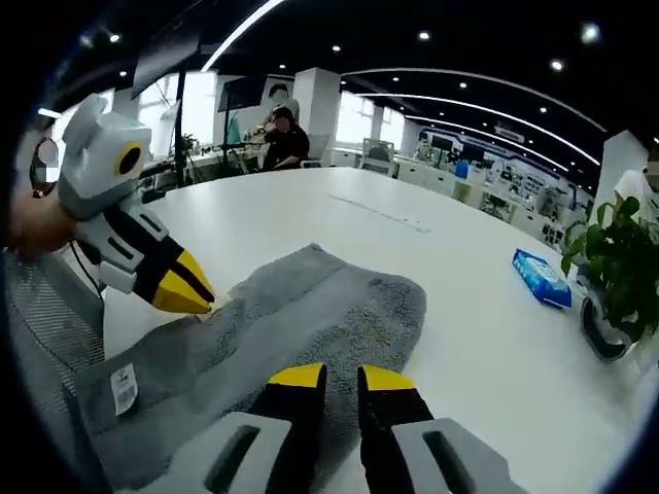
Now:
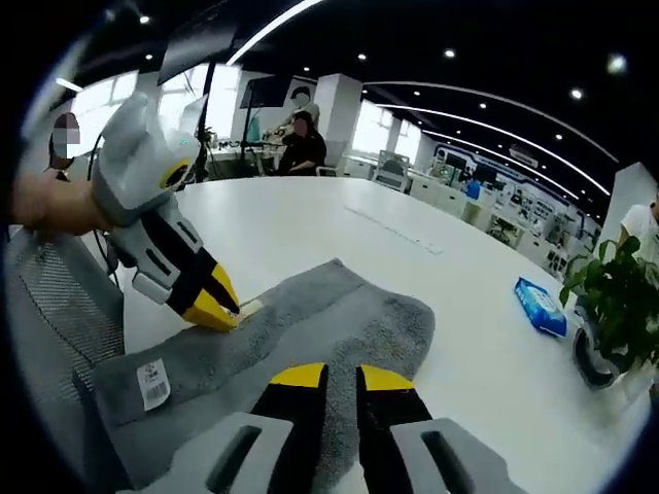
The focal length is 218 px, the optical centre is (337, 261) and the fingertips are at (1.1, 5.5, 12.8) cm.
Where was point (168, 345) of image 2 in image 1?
[139, 346]
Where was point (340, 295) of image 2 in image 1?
[317, 281]
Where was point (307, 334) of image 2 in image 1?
[280, 326]
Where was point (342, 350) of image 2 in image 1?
[317, 340]
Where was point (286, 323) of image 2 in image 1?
[254, 315]
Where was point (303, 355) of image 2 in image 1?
[274, 348]
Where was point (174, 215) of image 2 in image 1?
[136, 208]
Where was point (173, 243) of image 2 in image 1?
[136, 233]
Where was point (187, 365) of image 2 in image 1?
[156, 367]
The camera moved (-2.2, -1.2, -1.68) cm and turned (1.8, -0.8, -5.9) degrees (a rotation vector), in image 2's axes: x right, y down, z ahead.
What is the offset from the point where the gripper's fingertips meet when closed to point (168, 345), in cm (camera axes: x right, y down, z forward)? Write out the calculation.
Same point in image 1: (139, 346)
Lens distortion: too large to triangulate
Estimated depth: about 14.6 cm
Right of the camera: about -15.8 cm
Down from the camera: about 7.8 cm
Offset = (right, down, depth) - fingertips = (-15.8, 7.8, 14.6) - (1.1, 5.5, 12.8) = (-16.9, 2.3, 1.8) cm
Between the fingers? no
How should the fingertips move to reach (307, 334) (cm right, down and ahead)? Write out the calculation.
Same point in image 1: (280, 326)
Lens distortion: small
With the camera's turn undone = (280, 326) rotated by (-1.8, 0.8, 5.9) degrees = (276, 327)
Shift in x = 276 - 307 = -31 px
Pixels from centre = 276 - 337 = -61 px
Depth = (focal length * move right - pixels from centre * move ahead) / shift = (218 * (-2.2) - (-61) * (-1.68)) / (-31) = (-479.6 - 102.48) / (-31) = -582.08 / (-31) = 18.8 cm
Right of the camera: about -2.7 cm
Down from the camera: about 6.6 cm
Offset = (right, down, depth) - fingertips = (-2.7, 6.6, 18.8) - (1.1, 5.5, 12.8) = (-3.8, 1.1, 6.0) cm
Between the fingers? no
